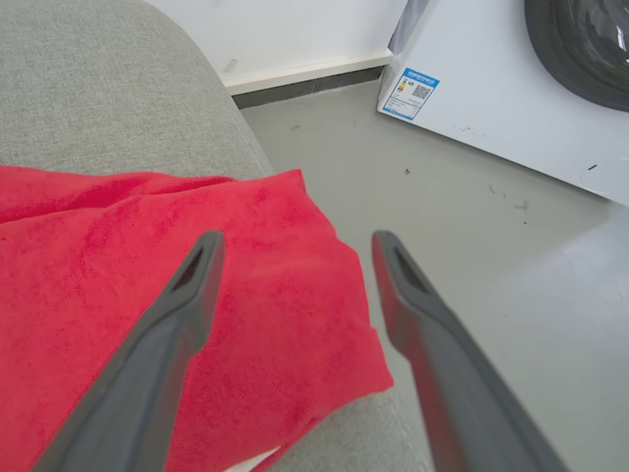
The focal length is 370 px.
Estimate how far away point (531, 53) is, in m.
0.65
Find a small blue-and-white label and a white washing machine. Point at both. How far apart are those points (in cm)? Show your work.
Small blue-and-white label: at (410, 94), depth ≈ 76.7 cm
White washing machine: at (492, 125), depth ≈ 79.3 cm
Gap in the image plane ≈ 19.6 cm
Depth gap = 79.3 - 76.7 = 2.6 cm
Distance = sqrt(gap in the image plane^2 + depth gap^2) = sqrt(19.6^2 + 2.6^2) = 19.8 cm
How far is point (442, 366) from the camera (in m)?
0.07
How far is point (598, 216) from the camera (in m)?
0.89
